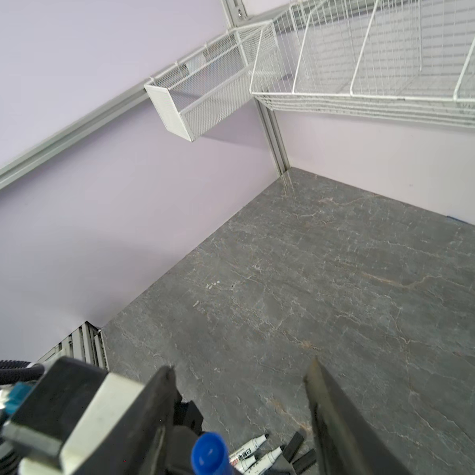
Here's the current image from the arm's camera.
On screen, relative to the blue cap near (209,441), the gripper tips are higher.
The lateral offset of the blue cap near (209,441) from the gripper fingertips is 1.3 cm left.
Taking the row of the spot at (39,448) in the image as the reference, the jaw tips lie above it.
